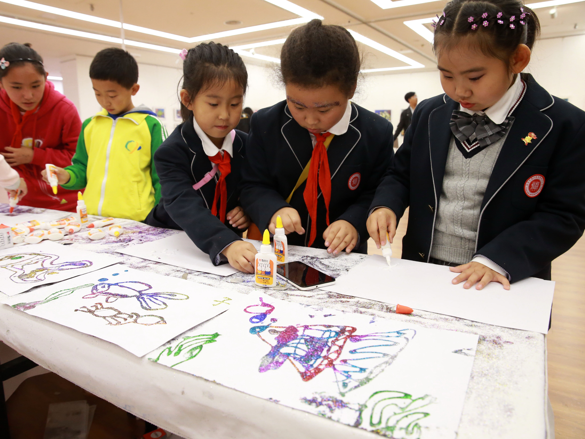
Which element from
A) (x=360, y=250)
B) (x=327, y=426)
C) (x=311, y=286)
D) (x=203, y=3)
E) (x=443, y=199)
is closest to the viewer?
(x=327, y=426)

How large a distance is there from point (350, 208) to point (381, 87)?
10.5 m

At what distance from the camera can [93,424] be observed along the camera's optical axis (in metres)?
1.27

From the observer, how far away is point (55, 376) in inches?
54.8

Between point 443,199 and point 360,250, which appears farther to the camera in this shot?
point 360,250

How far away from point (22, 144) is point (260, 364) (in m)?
1.89

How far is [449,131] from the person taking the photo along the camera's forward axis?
1026 mm

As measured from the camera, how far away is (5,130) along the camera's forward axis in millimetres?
1885

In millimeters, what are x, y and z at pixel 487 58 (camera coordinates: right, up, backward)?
(402, 331, -837)

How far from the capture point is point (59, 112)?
189 centimetres

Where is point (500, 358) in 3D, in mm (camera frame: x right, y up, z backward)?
(290, -194, -567)

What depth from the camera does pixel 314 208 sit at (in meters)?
1.16

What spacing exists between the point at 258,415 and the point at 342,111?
2.63 feet

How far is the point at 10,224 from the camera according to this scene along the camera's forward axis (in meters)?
1.42

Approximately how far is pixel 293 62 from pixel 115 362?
77 centimetres

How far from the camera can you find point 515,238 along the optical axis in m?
0.86

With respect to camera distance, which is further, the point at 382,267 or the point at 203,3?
the point at 203,3

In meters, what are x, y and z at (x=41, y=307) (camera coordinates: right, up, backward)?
(-0.47, -0.16, -0.73)

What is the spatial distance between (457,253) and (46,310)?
95cm

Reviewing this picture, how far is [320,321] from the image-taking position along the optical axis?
67 centimetres

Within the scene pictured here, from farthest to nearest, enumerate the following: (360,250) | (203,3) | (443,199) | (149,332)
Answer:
(203,3) > (360,250) > (443,199) > (149,332)

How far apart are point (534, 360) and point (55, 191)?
151 cm

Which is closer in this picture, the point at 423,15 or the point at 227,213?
the point at 227,213
